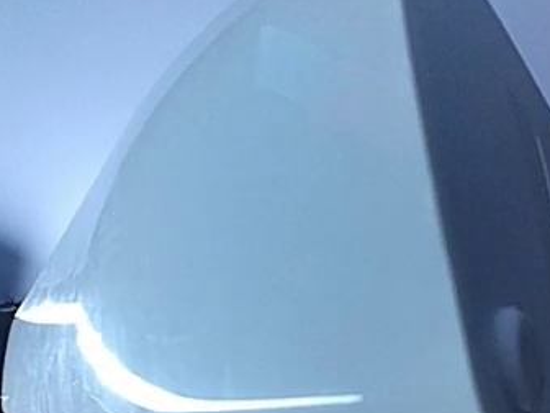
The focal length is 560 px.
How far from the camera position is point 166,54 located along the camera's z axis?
28.81 inches

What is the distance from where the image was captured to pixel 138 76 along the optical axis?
746 mm

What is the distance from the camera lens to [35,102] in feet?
2.600

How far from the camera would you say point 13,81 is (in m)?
0.800

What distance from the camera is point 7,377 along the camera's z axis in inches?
7.68

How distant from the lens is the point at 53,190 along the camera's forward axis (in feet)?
2.623

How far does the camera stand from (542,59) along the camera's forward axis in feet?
1.996

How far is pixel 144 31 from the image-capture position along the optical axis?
2.415ft

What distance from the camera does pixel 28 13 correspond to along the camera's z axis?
783 mm
